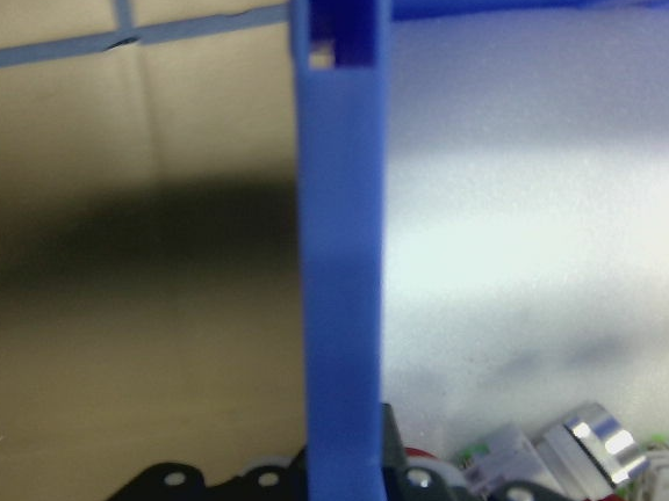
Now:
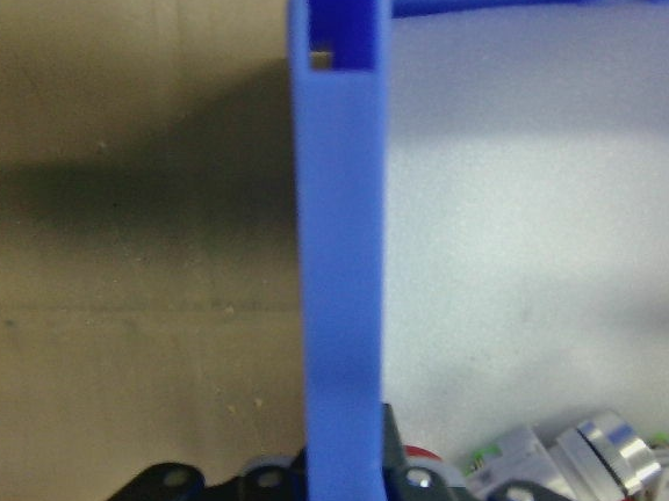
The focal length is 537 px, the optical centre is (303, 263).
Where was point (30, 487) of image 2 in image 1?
out of view
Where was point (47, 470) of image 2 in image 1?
hidden
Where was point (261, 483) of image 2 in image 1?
on the gripper
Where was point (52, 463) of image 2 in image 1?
hidden
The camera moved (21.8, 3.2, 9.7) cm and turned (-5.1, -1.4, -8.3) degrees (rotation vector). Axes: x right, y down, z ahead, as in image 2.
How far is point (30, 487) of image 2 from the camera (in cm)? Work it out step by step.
Match in image 1: out of view, so can't triangulate
Depth ~ 28.2 cm
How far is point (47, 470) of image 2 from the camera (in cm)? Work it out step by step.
Match in image 1: hidden, so can't triangulate
Depth ~ 27.8 cm
